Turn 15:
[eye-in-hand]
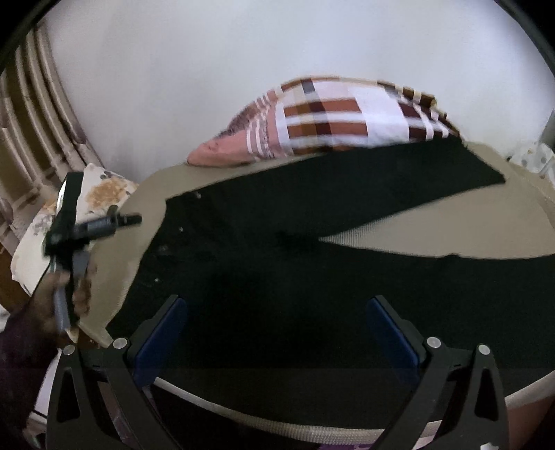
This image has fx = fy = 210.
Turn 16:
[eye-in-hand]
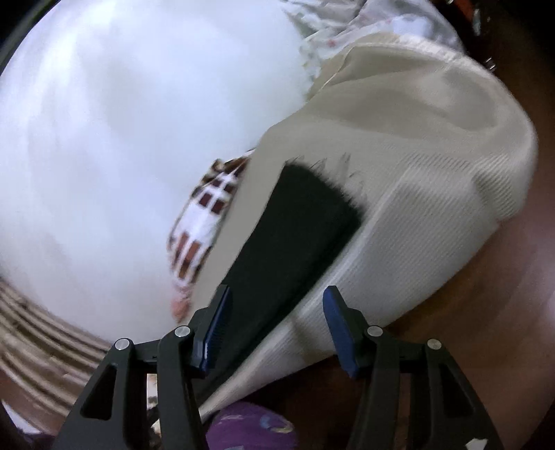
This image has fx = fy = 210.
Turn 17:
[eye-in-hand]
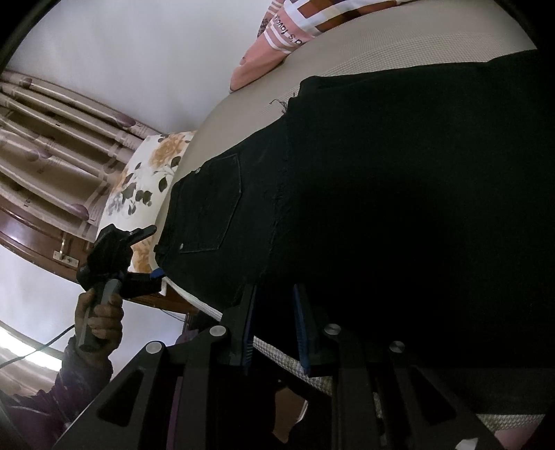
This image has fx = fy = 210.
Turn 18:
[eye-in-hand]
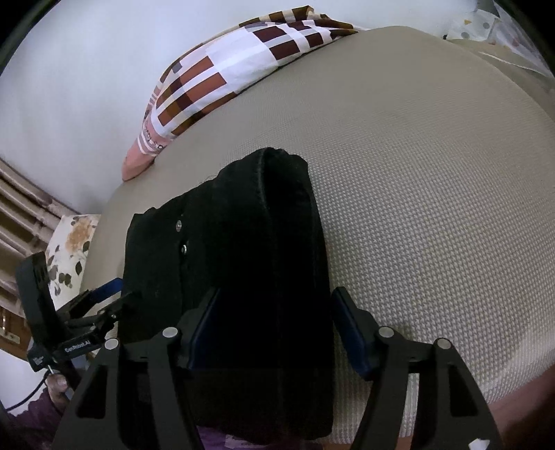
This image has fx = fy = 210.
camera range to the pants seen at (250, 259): 11.0 cm
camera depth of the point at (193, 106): 35.2 cm
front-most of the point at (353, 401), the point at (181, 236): the point at (353, 401)
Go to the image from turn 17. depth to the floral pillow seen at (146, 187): 65.1 cm
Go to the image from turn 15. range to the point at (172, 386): 17.8 cm
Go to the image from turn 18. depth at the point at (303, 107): 22.8 cm
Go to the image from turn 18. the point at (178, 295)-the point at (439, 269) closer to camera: the point at (439, 269)
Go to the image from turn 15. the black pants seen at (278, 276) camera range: 23.7 cm
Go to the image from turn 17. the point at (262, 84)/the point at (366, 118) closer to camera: the point at (366, 118)
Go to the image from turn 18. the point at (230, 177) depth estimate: 12.4 cm
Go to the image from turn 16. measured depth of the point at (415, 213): 14.7 cm
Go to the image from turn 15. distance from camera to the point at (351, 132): 38.2 cm
